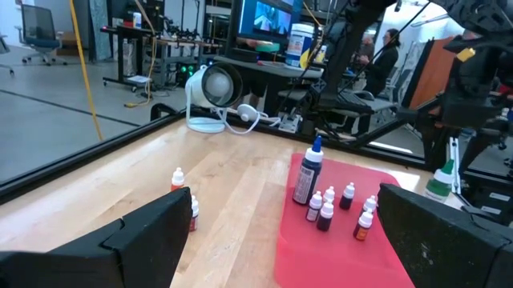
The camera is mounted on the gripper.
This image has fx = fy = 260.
**Question:** Judging by the picture, is the small blue-tipped bottle at column 313, row 160 right of the gripper or left of it?
Options: right | left
**Answer:** right

**Question:** Are the jaws located right of the white cap at column 316, row 201 in this frame?
Options: Yes | No
**Answer:** No

**Question:** Does moving the gripper forward 5 in result in the fingertips passing the small blue-tipped bottle at column 313, row 160?
Options: Yes | No
**Answer:** No

